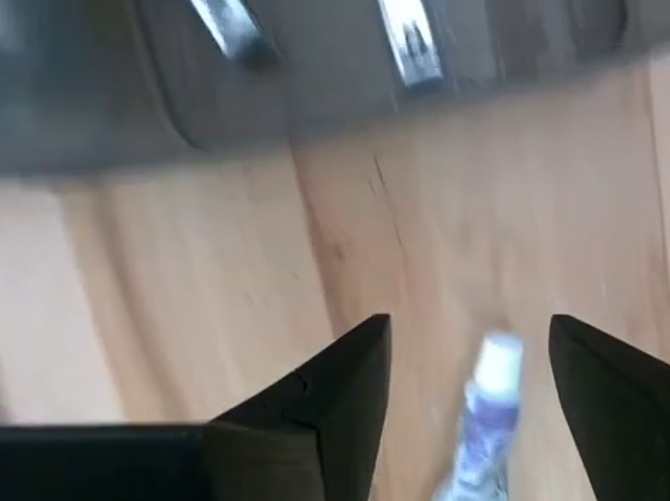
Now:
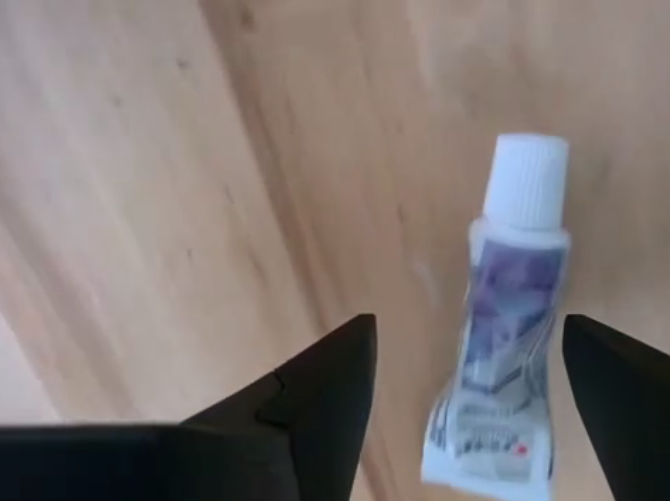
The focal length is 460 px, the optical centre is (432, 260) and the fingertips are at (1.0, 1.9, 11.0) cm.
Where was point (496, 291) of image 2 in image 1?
[482, 427]
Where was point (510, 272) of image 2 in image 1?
[490, 417]
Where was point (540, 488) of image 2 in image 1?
out of view
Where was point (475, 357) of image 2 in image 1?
[466, 466]
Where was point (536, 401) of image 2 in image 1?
[501, 494]
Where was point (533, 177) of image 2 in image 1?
[504, 364]
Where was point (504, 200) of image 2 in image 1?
[488, 375]
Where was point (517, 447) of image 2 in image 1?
out of view
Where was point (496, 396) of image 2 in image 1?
[478, 491]
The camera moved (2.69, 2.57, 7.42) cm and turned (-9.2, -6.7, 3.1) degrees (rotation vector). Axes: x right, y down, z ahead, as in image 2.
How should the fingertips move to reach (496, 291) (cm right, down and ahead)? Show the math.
Same point in image 1: (482, 427)
Lens distortion: small
Without the rotation = (482, 427) rotated by (9.2, 6.7, -3.1) degrees = (541, 346)
Parallax in y = 346 - 291 = 55 px
Pixels from centre = 346 - 260 = 86 px
Depth = (focal length * move down - pixels from centre * move ahead) / parallax = (460 * 2.57 - 86 * 7.42) / 55 = (1182.2 - 638.12) / 55 = 544.08 / 55 = 9.9 cm
Right of the camera = (x - centre x) * depth / focal length = (496 - 432) * 9.9 / 460 = 1.4 cm
Down from the camera = (y - centre y) * depth / focal length = (291 - 260) * 9.9 / 460 = 0.7 cm
Offset = (right, down, depth) - fingertips = (1.4, 0.7, 9.9) - (1.0, 1.9, 11.0) = (0.4, -1.2, -1.1) cm
Between the fingers? maybe
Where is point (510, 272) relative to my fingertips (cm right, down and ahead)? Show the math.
Same point in image 1: (490, 417)
Lens distortion: small
Without the rotation = (490, 417) rotated by (9.2, 6.7, -3.1) degrees = (549, 336)
Parallax in y = 336 - 272 = 64 px
Pixels from centre = 336 - 260 = 76 px
Depth = (focal length * move down - pixels from centre * move ahead) / parallax = (460 * 2.57 - 76 * 7.42) / 64 = (1182.2 - 563.92) / 64 = 618.28 / 64 = 9.7 cm
Right of the camera = (x - centre x) * depth / focal length = (510 - 432) * 9.7 / 460 = 1.6 cm
Down from the camera = (y - centre y) * depth / focal length = (272 - 260) * 9.7 / 460 = 0.3 cm
Offset = (right, down, depth) - fingertips = (1.6, 0.3, 9.7) - (1.0, 1.9, 11.0) = (0.6, -1.6, -1.3) cm
Between the fingers? no
